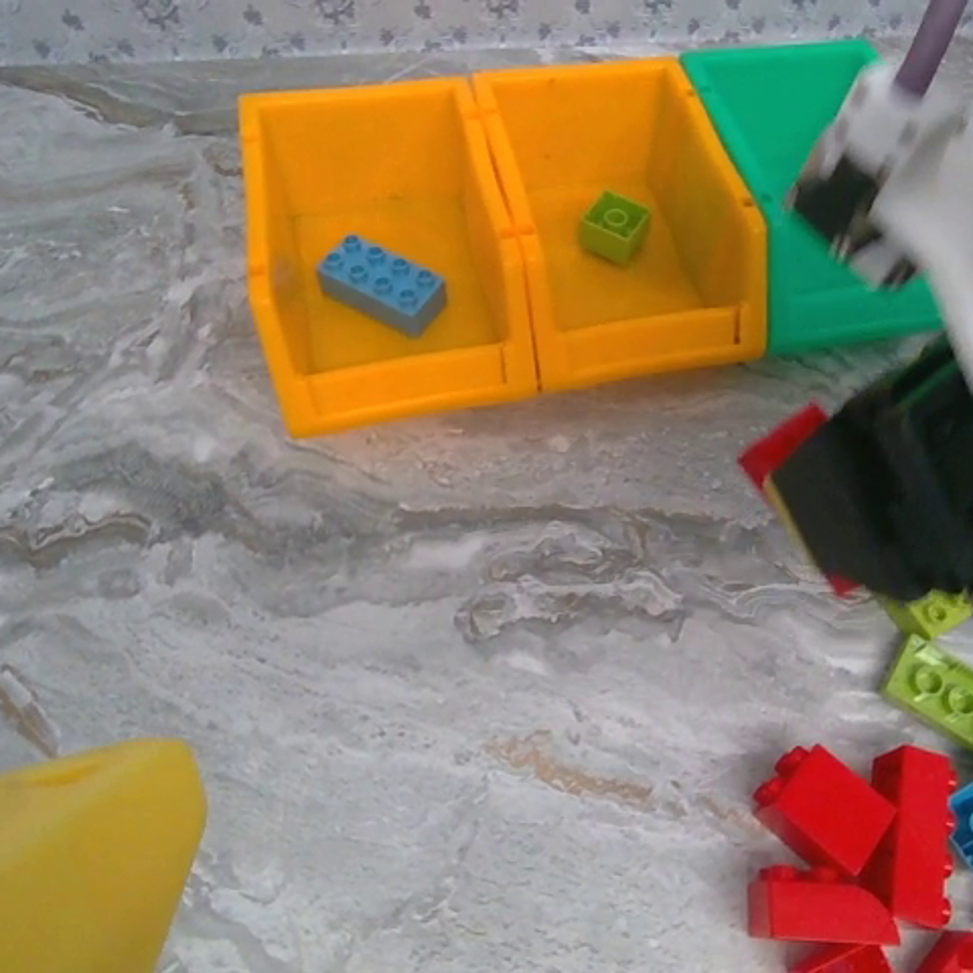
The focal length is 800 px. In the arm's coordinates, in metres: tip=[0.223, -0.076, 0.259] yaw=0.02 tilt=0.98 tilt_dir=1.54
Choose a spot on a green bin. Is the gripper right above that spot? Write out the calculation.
Green bin: at (828, 305)
Spot straight below the gripper: (547, 900)
Offset right in the picture ≈ 0.136 m
Offset up in the picture ≈ 0.272 m
Picture right, in the arm's axes = (cos(yaw), sin(yaw)) = (cos(0.02), sin(0.02)) = (1.000, 0.020)
Picture up, in the arm's axes = (-sin(yaw), cos(yaw)) = (-0.020, 1.000)
Move = offset right × picture right + offset up × picture up = 0.136 × (1.000, 0.020) + 0.272 × (-0.020, 1.000) = (0.131, 0.275) m
Target = tip + move = (0.223, -0.076) + (0.131, 0.275) = (0.354, 0.199) m
Length of the move = √(0.131² + 0.275²) = 0.305 m
Lined up (within 0.02 m)? 0.305 ≥ 0.02, so no
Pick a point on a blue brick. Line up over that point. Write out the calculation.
Blue brick: at (382, 280)
Spot straight below the gripper: (547, 900)
Offset right in the picture ≈ -0.096 m
Offset up in the picture ≈ 0.292 m
Picture right, in the arm's axes = (cos(yaw), sin(yaw)) = (cos(0.02), sin(0.02)) = (1.000, 0.020)
Picture up, in the arm's axes = (-sin(yaw), cos(yaw)) = (-0.020, 1.000)
Move = offset right × picture right + offset up × picture up = -0.096 × (1.000, 0.020) + 0.292 × (-0.020, 1.000) = (-0.102, 0.290) m
Target = tip + move = (0.223, -0.076) + (-0.102, 0.290) = (0.121, 0.214) m
Length of the move = √((-0.102)² + 0.290²) = 0.307 m
Already lined up (within 0.02 m)? 0.307 ≥ 0.02, so no
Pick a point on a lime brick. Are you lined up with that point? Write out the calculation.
Lime brick: at (615, 226)
Spot straight below the gripper: (547, 900)
Offset right in the picture ≈ 0.029 m
Offset up in the picture ≈ 0.342 m
Picture right, in the arm's axes = (cos(yaw), sin(yaw)) = (cos(0.02), sin(0.02)) = (1.000, 0.020)
Picture up, in the arm's axes = (-sin(yaw), cos(yaw)) = (-0.020, 1.000)
Move = offset right × picture right + offset up × picture up = 0.029 × (1.000, 0.020) + 0.342 × (-0.020, 1.000) = (0.022, 0.343) m
Target = tip + move = (0.223, -0.076) + (0.022, 0.343) = (0.245, 0.267) m
Length of the move = √(0.022² + 0.343²) = 0.344 m
Lined up (within 0.02 m)? 0.344 ≥ 0.02, so no
